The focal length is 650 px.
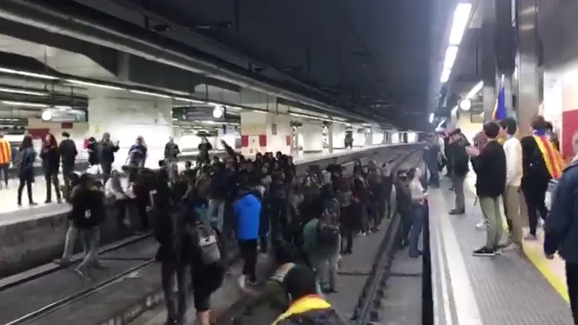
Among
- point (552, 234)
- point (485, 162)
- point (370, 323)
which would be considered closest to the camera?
point (552, 234)

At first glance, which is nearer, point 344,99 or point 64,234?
point 64,234

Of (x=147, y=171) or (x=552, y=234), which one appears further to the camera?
(x=147, y=171)

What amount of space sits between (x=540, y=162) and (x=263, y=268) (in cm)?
634

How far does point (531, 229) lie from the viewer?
9252 millimetres

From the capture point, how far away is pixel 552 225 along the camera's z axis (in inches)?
164

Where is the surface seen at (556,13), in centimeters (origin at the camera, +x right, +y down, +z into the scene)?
(433, -242, 1049)

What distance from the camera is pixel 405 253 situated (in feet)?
53.4

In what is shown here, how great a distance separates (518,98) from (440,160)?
1376cm

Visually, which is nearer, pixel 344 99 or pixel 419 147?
pixel 344 99

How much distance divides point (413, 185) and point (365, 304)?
3.03 meters

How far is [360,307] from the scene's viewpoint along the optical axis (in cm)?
1068

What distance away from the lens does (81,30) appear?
8319mm

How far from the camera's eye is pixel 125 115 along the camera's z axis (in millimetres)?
20877

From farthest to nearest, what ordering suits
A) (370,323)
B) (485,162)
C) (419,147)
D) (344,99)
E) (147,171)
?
(419,147) > (344,99) > (147,171) > (370,323) > (485,162)

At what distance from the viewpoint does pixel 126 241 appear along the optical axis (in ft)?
54.8

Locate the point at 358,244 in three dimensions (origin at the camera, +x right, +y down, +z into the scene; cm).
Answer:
(180, 214, 1685)

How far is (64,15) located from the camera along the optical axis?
304 inches

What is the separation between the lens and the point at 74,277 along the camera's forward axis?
12.6m

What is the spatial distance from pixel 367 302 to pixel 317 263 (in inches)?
92.0

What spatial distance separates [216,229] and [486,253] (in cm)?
379

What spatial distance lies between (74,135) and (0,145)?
7.05 meters

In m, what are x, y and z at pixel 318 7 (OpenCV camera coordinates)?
(0.56, -2.94, 12.30)
